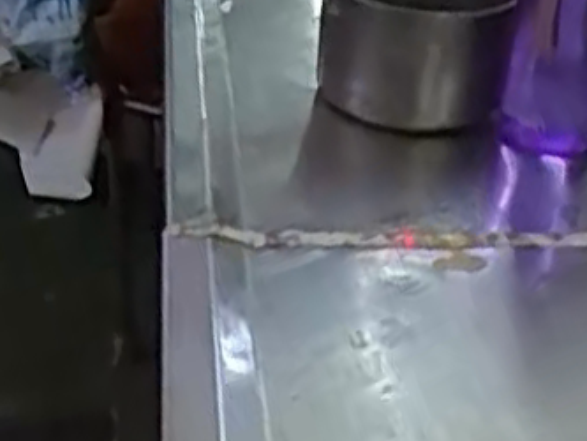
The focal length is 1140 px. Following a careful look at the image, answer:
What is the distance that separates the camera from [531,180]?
0.731 metres

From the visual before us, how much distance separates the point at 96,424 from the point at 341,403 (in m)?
0.549

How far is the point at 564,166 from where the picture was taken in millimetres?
721

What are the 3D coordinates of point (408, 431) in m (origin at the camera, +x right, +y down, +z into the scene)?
(0.051, 0.094, 0.510)

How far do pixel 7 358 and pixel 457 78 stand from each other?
1.303m

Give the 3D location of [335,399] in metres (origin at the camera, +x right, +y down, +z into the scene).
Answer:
(0.020, 0.082, 0.529)

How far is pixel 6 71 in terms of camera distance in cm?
162.5

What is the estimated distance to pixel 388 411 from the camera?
518 mm

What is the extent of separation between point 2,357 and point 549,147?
4.365 ft

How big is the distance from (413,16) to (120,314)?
120.9cm

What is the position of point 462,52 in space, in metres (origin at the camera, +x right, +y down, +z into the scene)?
(0.108, -0.108, 0.722)

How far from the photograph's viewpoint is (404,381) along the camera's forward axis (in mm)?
536

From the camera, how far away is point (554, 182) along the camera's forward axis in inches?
28.08

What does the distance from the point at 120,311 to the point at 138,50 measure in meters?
0.679

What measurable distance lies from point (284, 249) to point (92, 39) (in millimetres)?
675

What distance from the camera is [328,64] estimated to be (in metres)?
0.757

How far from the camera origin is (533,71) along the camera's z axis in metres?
0.720

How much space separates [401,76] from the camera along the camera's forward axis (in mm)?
737
